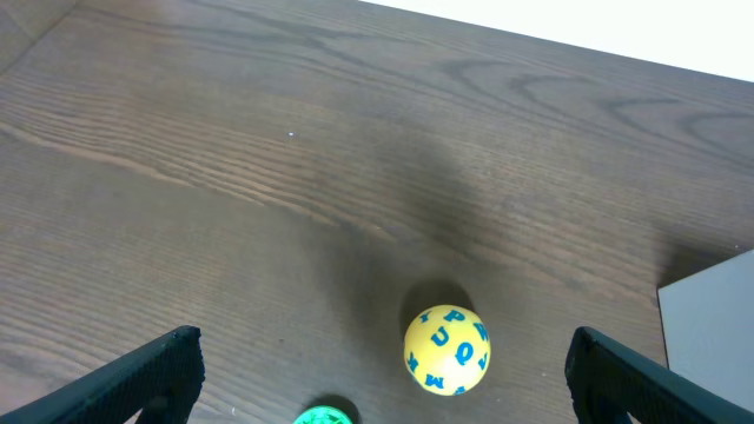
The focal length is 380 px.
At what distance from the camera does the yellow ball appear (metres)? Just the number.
0.266
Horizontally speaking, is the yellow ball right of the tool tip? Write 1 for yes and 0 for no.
1
